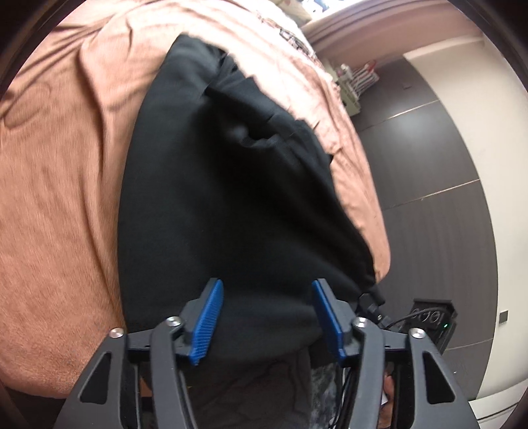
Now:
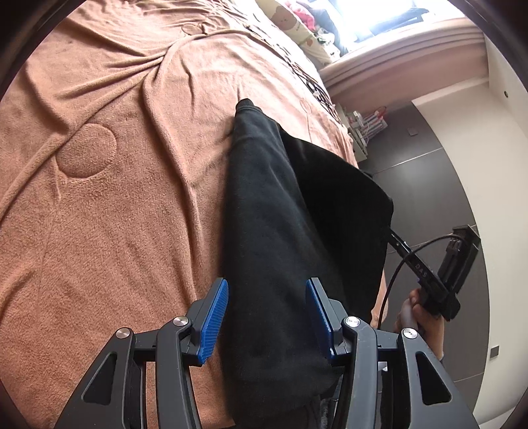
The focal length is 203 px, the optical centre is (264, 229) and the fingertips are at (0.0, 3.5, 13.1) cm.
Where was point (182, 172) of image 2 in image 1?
[98, 101]
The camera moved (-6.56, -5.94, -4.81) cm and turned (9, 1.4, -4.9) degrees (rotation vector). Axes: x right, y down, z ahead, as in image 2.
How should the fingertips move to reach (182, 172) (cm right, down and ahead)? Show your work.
In image 1: (98, 101)
Lens distortion: too large to triangulate
Depth by eye ≈ 17.1 cm
Right of the camera ≈ -7.6 cm
Down from the camera ≈ -5.3 cm
From the fingertips = (right, down, depth) - fingertips = (-7.6, -5.3, 17.1) - (0.0, 3.5, 13.1) = (-7.6, -8.8, 4.0) cm
Between the fingers? no
